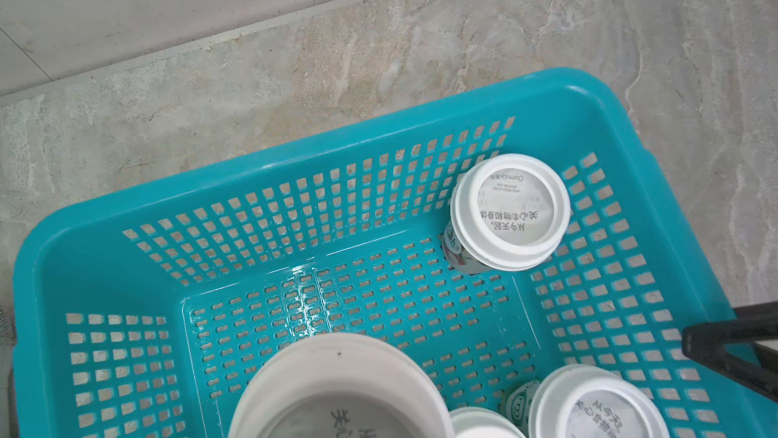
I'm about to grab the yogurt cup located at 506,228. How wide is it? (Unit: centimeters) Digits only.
7.4

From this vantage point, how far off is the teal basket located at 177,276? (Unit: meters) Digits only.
0.250

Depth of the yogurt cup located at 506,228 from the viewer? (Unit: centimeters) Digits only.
22.2

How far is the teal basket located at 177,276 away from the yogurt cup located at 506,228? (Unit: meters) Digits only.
0.233

